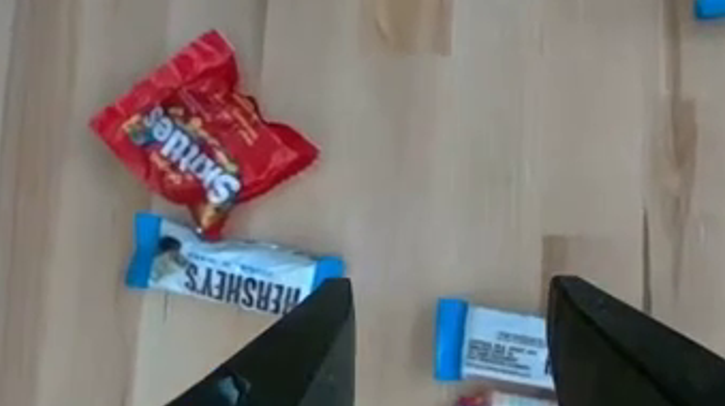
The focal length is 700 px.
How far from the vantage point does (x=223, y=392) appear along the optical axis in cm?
6.9

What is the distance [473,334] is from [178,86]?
0.170 metres

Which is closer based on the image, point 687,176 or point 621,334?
point 621,334

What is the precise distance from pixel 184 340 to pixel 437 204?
0.418 ft

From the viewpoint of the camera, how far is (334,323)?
3.45 inches

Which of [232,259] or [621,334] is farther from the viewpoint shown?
[232,259]

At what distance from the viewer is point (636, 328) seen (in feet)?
0.283

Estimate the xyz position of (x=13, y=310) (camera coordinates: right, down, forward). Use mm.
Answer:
(-157, 49, 325)

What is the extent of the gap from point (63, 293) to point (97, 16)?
0.132 metres

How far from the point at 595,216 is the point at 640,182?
0.083 feet

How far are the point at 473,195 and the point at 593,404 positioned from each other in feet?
0.725

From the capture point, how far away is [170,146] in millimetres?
312

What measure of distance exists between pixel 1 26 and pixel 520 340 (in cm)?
28.4

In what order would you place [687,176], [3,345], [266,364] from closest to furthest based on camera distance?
[266,364], [687,176], [3,345]

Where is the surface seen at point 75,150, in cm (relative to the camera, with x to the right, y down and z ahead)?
(-13.3, -2.5, 33.1)

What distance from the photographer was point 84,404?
1.037ft

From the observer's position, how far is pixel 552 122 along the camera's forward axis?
30.8 cm

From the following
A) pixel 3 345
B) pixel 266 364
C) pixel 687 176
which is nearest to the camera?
pixel 266 364

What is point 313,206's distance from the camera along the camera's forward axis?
31.6 centimetres

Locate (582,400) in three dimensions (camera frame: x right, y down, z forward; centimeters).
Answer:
(3.0, 2.7, 9.4)

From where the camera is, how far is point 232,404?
0.067 m

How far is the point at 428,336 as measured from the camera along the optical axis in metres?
0.303

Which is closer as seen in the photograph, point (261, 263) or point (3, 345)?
point (261, 263)
